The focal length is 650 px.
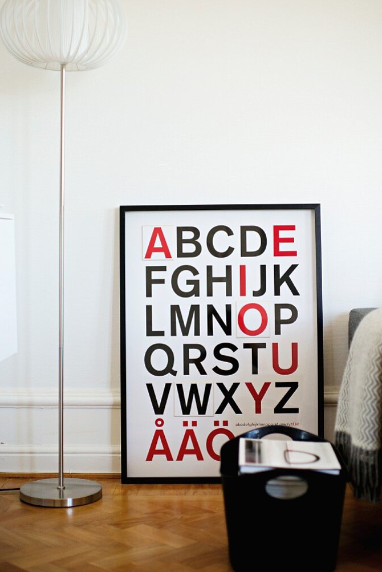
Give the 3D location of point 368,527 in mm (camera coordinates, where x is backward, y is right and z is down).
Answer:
(-2025, 550, 746)

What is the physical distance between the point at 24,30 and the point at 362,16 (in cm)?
129

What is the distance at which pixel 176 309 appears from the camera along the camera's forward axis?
2.55 meters

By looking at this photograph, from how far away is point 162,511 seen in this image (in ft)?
7.23

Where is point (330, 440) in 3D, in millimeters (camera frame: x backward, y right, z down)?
(-2574, 552, 609)

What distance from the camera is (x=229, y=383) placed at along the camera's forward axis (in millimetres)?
2535

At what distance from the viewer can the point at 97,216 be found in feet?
8.46

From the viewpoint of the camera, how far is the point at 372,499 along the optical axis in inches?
70.1

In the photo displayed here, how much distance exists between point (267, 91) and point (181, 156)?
42 centimetres

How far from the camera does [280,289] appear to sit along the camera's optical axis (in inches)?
100.0

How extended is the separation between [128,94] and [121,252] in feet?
2.04

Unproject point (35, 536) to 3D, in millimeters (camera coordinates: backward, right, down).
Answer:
(-1992, -473, 759)

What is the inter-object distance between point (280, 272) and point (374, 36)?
992 mm

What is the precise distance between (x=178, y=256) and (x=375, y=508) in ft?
3.76

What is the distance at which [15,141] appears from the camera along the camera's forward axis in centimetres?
258

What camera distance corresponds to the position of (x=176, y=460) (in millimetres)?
2541

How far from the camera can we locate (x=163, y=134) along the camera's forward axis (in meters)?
2.55

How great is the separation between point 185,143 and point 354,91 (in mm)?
695
